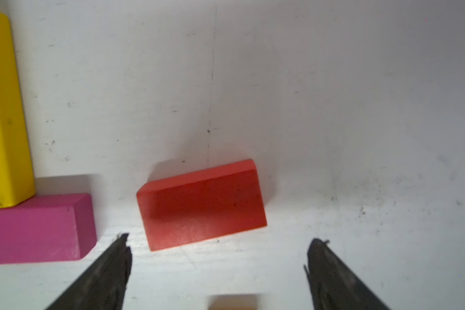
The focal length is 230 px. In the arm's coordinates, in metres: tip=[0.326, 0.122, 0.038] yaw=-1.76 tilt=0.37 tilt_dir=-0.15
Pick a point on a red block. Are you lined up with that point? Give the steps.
Red block: pixel (202, 205)
Going straight down, the gripper lands at: (222, 229)
Error right in the image ≈ -0.010 m
Error up in the image ≈ 0.011 m
Image right, in the arm's axes = (cos(yaw), sin(yaw)) = (cos(-1.76), sin(-1.76)) = (-0.188, -0.982)
Image up, in the arm's axes = (-sin(yaw), cos(yaw)) = (0.982, -0.188)
Move = error right × image right + error up × image up = -0.010 × (-0.188, -0.982) + 0.011 × (0.982, -0.188) = (0.013, 0.008) m
New position = tip + move = (0.326, 0.122) + (0.013, 0.008) = (0.339, 0.130) m
Distance to move = √(0.013² + 0.008²) = 0.015 m
Lined up (within 0.02 m)? 0.015 < 0.02, so yes
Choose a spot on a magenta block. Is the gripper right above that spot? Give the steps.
Magenta block: pixel (41, 230)
Going straight down, the gripper lands at: (222, 229)
Error right in the image ≈ -0.092 m
Error up in the image ≈ -0.003 m
Image right, in the arm's axes = (cos(yaw), sin(yaw)) = (cos(-1.76), sin(-1.76)) = (-0.188, -0.982)
Image up, in the arm's axes = (-sin(yaw), cos(yaw)) = (0.982, -0.188)
Move = error right × image right + error up × image up = -0.092 × (-0.188, -0.982) + (-0.003) × (0.982, -0.188) = (0.014, 0.091) m
New position = tip + move = (0.326, 0.122) + (0.014, 0.091) = (0.340, 0.213) m
Distance to move = √(0.014² + 0.091²) = 0.092 m
Lined up (within 0.02 m)? 0.092 ≥ 0.02, so no
